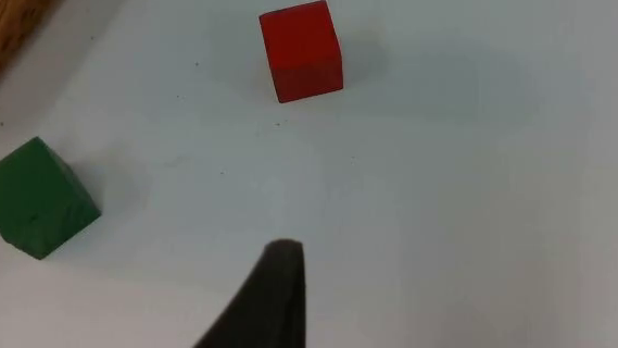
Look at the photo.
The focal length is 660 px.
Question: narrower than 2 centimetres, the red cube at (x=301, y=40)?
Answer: no

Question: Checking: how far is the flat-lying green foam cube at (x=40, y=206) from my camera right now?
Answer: approximately 40.4 centimetres

